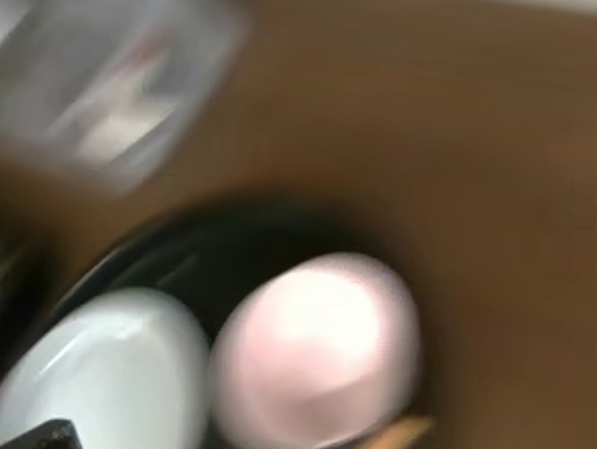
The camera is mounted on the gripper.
From where the camera sits, does point <476, 332> lie nearer than point <145, 259>?
=> yes
please estimate depth for point <30, 202>
Roughly is fine.
=> 70 centimeters
Please determine how far apart point <145, 370> and point <143, 303> are. Roughly is fine.
=> 6 centimeters
How far away from the viewer does point <143, 303> sit? Roughly is fine.
=> 57 centimeters
Quick one: depth of point <566, 105>? Roughly is fine.
=> 47 centimeters
What's the depth to point <145, 370>? Roughly is fine.
=> 54 centimeters
Point <401, 28> is how far from the camera? Roughly is fine.
=> 58 centimeters
Taking depth into account, what's the distance between point <30, 202> and point <566, 105>? Roughly is fine.
=> 50 centimeters
